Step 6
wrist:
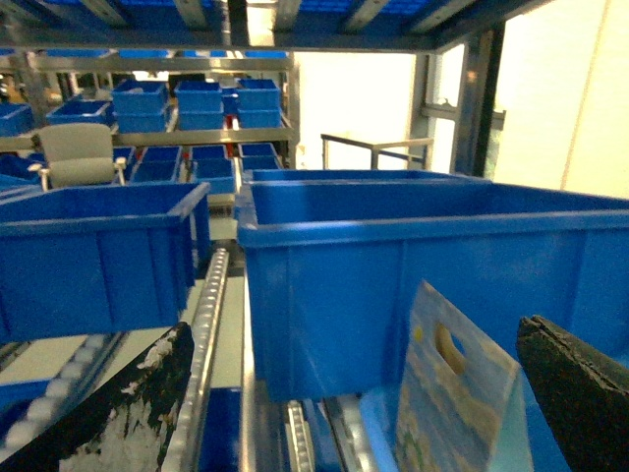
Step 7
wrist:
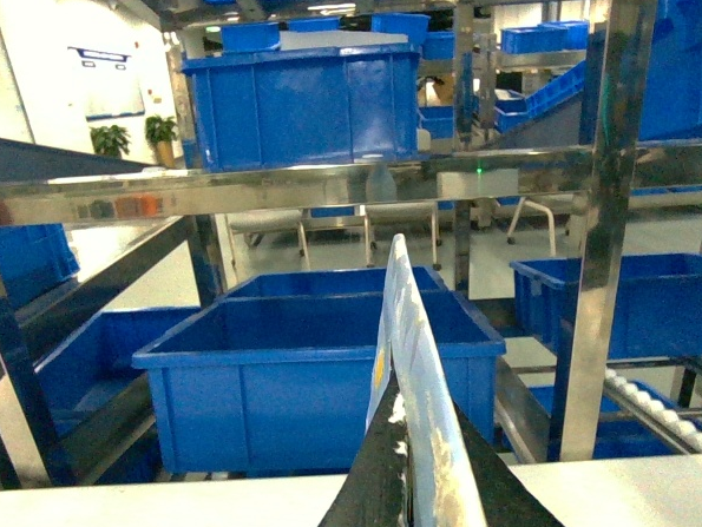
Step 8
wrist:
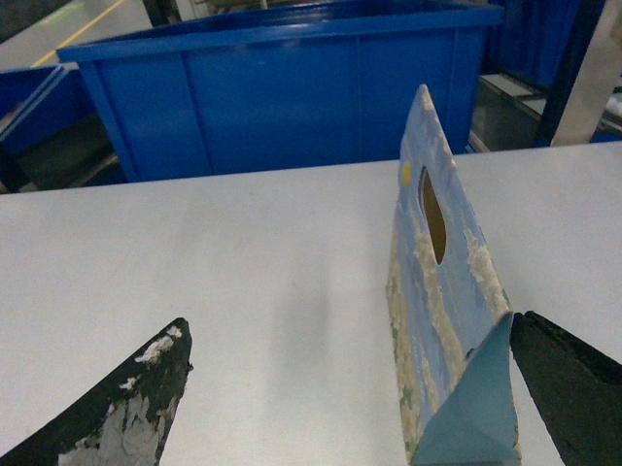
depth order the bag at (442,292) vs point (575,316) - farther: point (575,316)
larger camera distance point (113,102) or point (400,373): point (113,102)
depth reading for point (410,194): 7.3in
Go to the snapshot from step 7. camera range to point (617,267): 17.5in
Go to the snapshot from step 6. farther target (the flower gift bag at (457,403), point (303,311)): point (303,311)
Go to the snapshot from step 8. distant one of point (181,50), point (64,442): point (181,50)
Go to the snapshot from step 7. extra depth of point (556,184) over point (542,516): 14.4in
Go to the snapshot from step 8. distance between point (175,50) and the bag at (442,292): 15.7in
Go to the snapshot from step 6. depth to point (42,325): 21.5in
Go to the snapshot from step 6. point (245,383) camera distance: 15.6in
